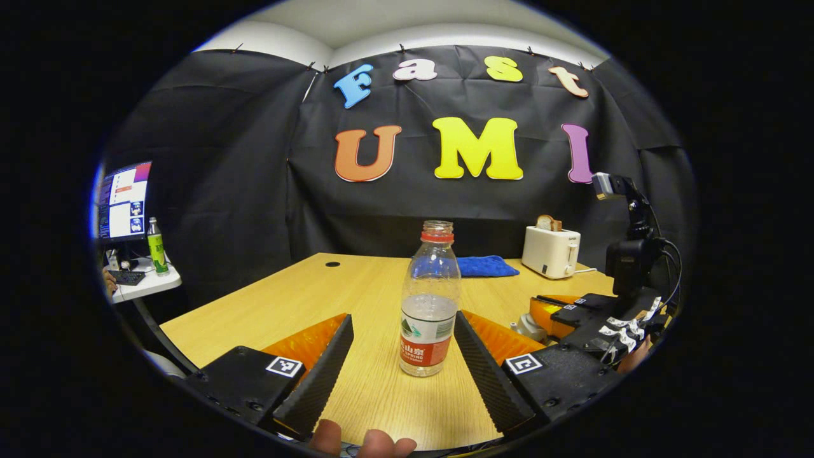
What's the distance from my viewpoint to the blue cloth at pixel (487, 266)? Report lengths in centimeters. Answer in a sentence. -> The blue cloth at pixel (487, 266) is at a depth of 60.5 centimeters.
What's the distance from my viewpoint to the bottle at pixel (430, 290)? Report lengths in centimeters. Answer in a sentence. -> The bottle at pixel (430, 290) is at a depth of 17.0 centimeters.
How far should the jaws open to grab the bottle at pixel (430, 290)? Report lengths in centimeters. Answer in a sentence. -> The estimated width of the bottle at pixel (430, 290) is 5.4 centimeters.
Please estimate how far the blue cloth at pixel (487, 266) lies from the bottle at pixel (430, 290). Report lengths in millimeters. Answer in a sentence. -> The blue cloth at pixel (487, 266) and the bottle at pixel (430, 290) sit about 500 millimeters from each other.
